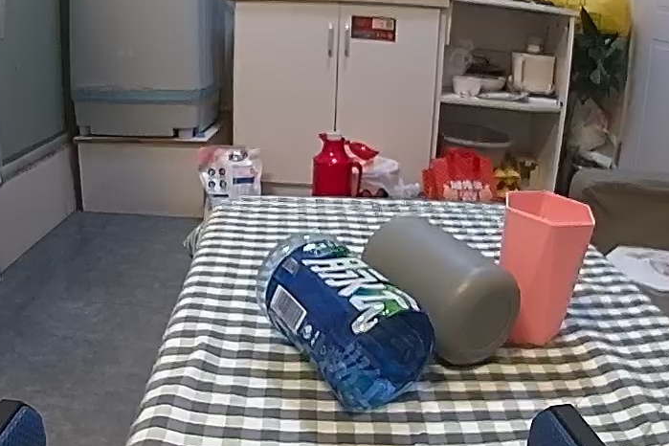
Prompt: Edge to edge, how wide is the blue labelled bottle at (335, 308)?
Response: About 6.1 centimetres.

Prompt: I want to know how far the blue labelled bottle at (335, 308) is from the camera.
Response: About 31.8 centimetres.

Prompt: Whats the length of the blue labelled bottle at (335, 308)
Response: About 11.9 centimetres.

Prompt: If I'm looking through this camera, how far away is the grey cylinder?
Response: About 34.6 centimetres.

